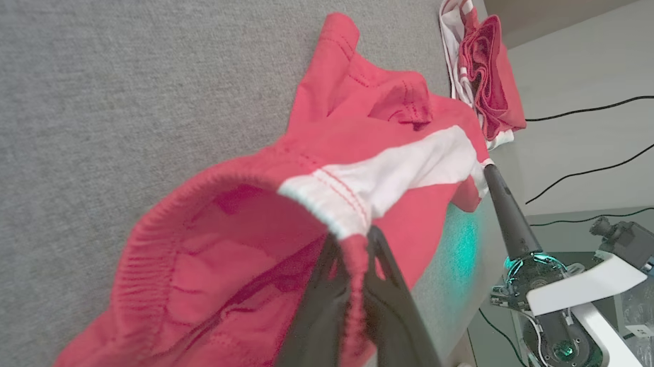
Query: delta depth point (427, 68) vs point (67, 116)?
[a] 8 in
[b] 18 in
Result: [a]
Query: How far off is point (447, 30) from whoever took this picture?
[a] 51 in
[b] 8 in
[c] 27 in
[d] 14 in
Result: [d]
Query: the depth at point (165, 171)?
[a] 6 in
[b] 4 in
Result: [a]
Query: What depth would a depth sensor at the camera report for point (200, 41)?
[a] 4 in
[b] 8 in
Result: [b]
Query: Along the viewing direction, how far away is point (78, 155)?
[a] 2 in
[b] 6 in
[c] 1 in
[d] 3 in
Result: [b]
